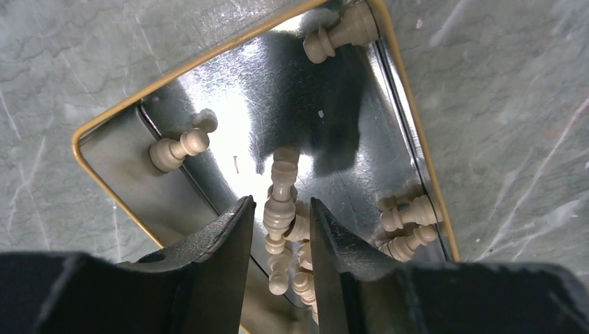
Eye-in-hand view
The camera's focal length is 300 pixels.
how far away is the point at x=418, y=253 from the camera in this shot
Answer: ~19.2 centimetres
What is the direct line distance between the point at x=430, y=104 and the point at x=252, y=291?
Answer: ~15.4 centimetres
The point at x=26, y=312 or the point at x=105, y=75: which one is farther away from the camera?
Answer: The point at x=105, y=75
How much extra distance from the camera does the point at x=252, y=291 have compared with the point at x=430, y=104?
Answer: ~5.5 centimetres
Estimate the camera's range to the point at x=499, y=81.
Answer: ~13.3 centimetres
For this image, determine the depth of the point at x=126, y=34.
Answer: ~13.2 centimetres
